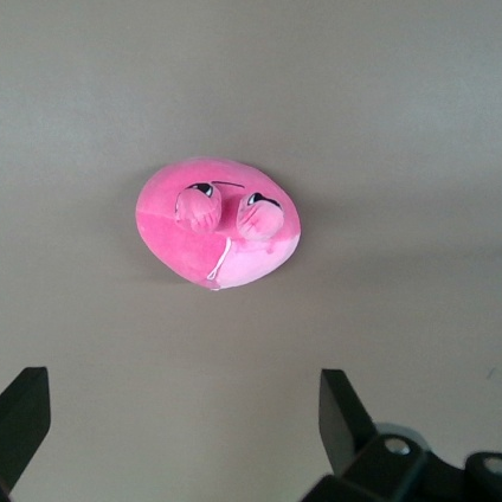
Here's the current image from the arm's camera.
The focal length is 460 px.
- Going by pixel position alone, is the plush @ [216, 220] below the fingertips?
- No.
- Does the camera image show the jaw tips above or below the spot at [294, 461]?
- The jaw tips appear above the spot at [294, 461] in the camera image.
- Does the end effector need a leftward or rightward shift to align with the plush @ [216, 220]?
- Easy: right.
